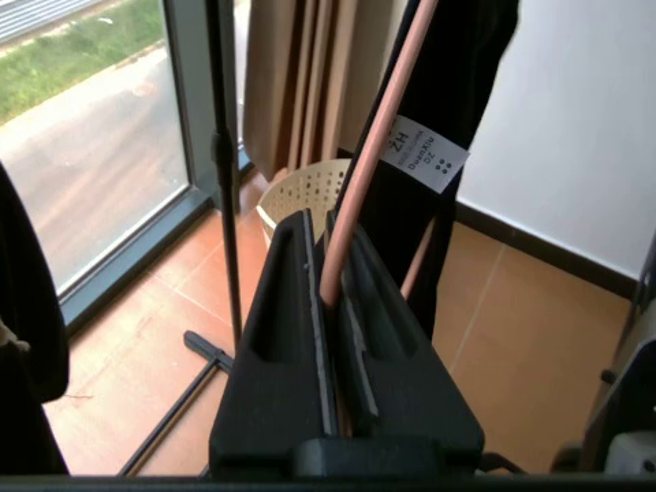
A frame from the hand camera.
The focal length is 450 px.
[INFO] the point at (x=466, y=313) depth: 134 cm
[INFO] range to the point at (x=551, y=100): 120 cm
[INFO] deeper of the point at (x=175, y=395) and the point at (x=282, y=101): the point at (x=282, y=101)
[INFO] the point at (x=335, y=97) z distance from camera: 134 cm
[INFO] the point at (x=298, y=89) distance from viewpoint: 132 cm
